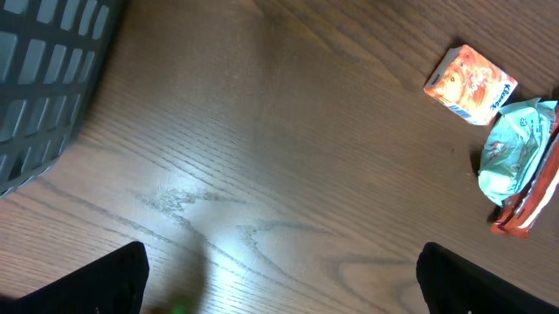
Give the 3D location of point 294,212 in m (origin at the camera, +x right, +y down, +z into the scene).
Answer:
(0.015, 0.063, 0.327)

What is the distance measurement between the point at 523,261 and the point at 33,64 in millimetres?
542

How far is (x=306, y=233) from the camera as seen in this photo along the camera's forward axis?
0.334m

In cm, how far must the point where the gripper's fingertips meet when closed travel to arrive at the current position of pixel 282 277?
27.3

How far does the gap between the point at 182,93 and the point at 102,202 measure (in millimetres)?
147

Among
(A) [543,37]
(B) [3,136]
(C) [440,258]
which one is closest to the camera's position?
(C) [440,258]

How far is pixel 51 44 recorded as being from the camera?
0.163 m

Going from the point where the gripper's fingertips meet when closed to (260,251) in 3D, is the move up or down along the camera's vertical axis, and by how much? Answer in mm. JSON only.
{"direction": "down", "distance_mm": 77}

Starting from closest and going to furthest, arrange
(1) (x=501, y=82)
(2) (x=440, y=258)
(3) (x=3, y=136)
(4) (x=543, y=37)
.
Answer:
(2) (x=440, y=258) < (3) (x=3, y=136) < (1) (x=501, y=82) < (4) (x=543, y=37)

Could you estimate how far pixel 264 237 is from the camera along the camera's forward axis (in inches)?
12.98

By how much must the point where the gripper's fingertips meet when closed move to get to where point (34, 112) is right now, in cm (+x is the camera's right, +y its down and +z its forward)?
(-15.4, -6.2, 8.0)

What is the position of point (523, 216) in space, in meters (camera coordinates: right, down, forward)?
(0.285, 0.070, 0.330)

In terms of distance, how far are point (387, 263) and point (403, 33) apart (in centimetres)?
27.0

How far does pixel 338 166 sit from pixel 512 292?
259 mm

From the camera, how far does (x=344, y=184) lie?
12.79 inches

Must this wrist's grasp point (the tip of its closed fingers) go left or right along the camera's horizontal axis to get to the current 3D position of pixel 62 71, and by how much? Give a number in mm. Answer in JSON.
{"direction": "left", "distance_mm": 148}

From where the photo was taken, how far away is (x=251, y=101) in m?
0.294

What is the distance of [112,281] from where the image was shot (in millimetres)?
81

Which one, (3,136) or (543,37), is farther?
(543,37)

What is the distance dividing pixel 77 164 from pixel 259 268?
0.751ft

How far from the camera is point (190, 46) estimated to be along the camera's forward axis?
0.908 ft

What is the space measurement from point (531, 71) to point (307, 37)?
0.850ft

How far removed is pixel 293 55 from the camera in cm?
28.8

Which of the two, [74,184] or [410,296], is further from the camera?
[410,296]

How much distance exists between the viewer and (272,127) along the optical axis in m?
0.302

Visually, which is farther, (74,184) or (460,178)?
(460,178)

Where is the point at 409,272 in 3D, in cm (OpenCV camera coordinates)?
(16.3, 14.7, 36.0)
